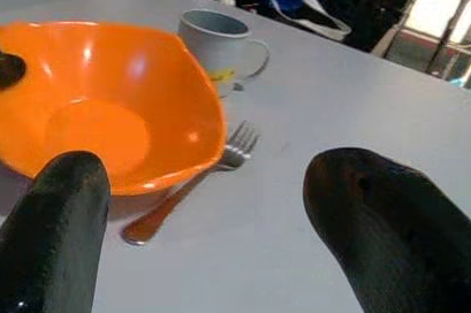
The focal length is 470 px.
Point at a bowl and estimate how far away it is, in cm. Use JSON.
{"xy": [118, 91], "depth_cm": 43.1}
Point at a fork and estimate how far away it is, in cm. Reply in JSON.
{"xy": [138, 233], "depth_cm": 31.4}
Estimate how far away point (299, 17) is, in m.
0.941
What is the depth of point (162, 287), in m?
0.282
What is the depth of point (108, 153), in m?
0.381
